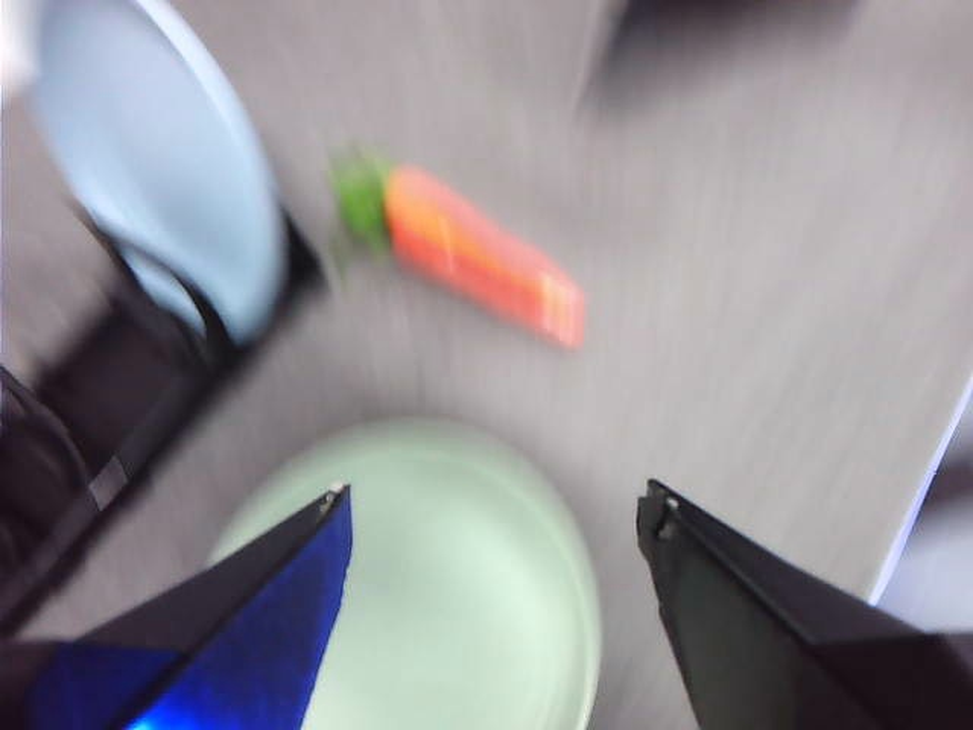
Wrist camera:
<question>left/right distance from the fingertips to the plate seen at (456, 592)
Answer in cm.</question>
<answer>2.1 centimetres left</answer>
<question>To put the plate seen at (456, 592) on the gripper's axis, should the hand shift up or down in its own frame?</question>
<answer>down</answer>
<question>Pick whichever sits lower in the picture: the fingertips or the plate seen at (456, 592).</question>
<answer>the plate seen at (456, 592)</answer>
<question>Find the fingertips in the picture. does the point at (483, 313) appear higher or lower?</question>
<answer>higher</answer>
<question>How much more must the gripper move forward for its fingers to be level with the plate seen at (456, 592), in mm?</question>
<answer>173 millimetres</answer>
